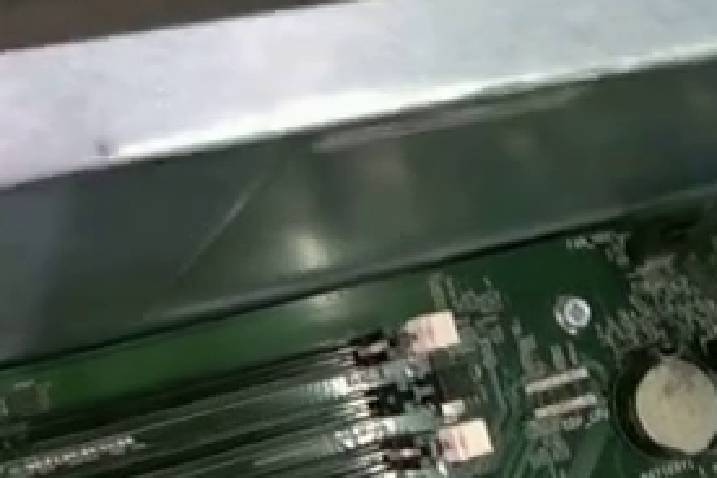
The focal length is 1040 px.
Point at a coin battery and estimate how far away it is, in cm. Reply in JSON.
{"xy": [674, 406], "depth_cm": 21.2}
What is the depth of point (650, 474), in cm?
21.3
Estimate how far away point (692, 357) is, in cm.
21.6
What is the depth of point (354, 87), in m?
0.052
